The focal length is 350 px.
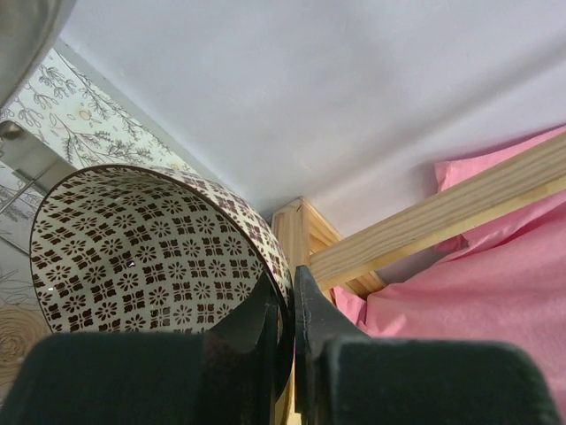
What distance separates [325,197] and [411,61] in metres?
0.192

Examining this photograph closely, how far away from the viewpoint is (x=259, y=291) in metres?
0.099

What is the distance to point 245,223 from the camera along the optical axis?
0.373ft

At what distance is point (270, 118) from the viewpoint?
38.3cm

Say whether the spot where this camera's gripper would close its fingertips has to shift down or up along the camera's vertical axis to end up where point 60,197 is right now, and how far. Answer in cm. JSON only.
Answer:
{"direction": "up", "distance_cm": 2.6}

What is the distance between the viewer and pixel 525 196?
28.7 cm

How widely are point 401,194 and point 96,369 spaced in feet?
1.530

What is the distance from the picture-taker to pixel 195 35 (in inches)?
12.81

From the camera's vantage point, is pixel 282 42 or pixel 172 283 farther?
pixel 282 42

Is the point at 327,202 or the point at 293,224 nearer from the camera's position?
the point at 293,224

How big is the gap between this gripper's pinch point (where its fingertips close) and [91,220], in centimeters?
8.8

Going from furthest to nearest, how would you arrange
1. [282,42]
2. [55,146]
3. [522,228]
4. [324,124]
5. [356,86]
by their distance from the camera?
[522,228] → [324,124] → [356,86] → [282,42] → [55,146]

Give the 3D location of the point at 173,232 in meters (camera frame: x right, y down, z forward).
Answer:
(-0.055, 0.008, 0.168)

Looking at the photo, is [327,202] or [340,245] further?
[327,202]

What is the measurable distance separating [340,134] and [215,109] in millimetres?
143

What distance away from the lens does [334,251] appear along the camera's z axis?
0.384 meters

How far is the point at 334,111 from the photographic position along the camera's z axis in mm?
379

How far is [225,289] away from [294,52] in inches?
10.23

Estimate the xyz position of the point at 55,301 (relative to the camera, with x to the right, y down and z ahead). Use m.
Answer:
(-0.103, 0.038, 0.152)

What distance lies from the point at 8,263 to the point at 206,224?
132mm

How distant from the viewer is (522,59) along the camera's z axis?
0.341m

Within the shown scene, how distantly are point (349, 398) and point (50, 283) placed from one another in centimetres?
16.4

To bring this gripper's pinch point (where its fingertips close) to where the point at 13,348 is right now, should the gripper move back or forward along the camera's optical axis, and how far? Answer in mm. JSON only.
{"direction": "forward", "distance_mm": 37}

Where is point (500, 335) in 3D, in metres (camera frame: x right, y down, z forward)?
(0.272, 0.150, 0.435)

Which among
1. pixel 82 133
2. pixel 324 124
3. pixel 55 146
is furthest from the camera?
pixel 324 124

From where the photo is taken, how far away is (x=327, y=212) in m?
0.484

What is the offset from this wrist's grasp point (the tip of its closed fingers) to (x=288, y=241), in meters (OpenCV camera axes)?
(0.004, 0.012, 0.275)
